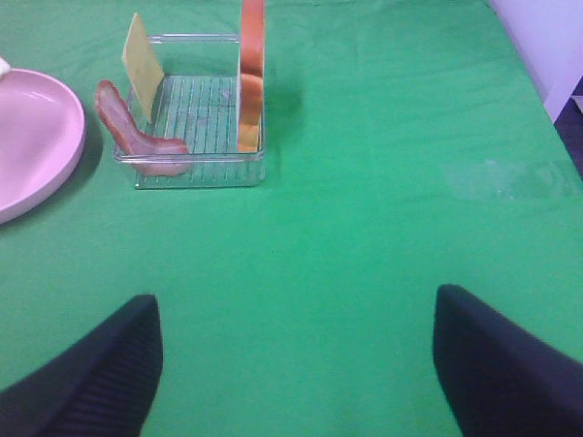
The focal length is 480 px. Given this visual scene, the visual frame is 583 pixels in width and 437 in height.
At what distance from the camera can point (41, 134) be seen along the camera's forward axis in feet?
1.57

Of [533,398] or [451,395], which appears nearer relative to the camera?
[533,398]

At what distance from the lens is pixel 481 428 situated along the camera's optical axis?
9.9 centimetres

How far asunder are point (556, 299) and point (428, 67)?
31.4 centimetres

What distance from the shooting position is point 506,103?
54.4cm

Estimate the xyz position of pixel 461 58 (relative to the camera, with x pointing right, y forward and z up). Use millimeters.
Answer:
(210, 595, 198)

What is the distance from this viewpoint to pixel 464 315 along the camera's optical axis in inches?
4.06

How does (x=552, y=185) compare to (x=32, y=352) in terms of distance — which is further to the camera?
(x=552, y=185)

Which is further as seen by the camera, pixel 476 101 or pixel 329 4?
pixel 329 4

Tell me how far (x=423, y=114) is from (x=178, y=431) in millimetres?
391

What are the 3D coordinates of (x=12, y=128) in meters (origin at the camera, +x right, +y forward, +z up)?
(-0.278, 0.485, 0.090)

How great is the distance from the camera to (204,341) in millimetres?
365

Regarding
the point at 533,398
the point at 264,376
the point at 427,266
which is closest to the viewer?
the point at 533,398

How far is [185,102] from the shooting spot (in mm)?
531

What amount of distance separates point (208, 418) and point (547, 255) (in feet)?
1.00

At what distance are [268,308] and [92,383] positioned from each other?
0.993 feet

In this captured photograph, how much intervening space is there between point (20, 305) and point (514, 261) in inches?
15.70

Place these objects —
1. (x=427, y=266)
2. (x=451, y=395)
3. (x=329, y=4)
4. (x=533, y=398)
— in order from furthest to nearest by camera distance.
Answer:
(x=329, y=4), (x=427, y=266), (x=451, y=395), (x=533, y=398)

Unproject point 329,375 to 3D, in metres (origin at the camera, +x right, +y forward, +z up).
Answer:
(0.027, 0.352, -0.112)

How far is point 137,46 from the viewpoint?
483mm

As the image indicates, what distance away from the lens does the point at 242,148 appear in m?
0.46

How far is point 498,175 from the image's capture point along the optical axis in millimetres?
476

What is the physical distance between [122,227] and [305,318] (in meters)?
0.18
